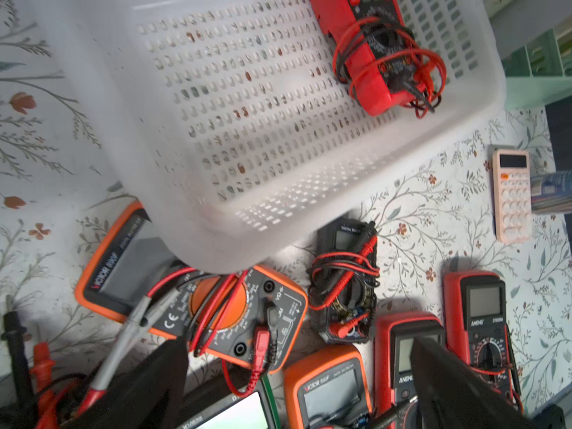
Whether the red multimeter at (399, 328) is to the gripper's right.
yep
Approach-axis distance from fingertips to the white perforated basket at (247, 151), please.
approximately 18.5 cm
distance from fingertips to the orange multimeter at (325, 381)?
approximately 16.1 cm
From the wrist camera, does the white perforated basket at (247, 151) show up left or right of the gripper?
left
how far forward along the gripper's axis is the red multimeter at (399, 328) relative to the finger tips
approximately 12.3 cm
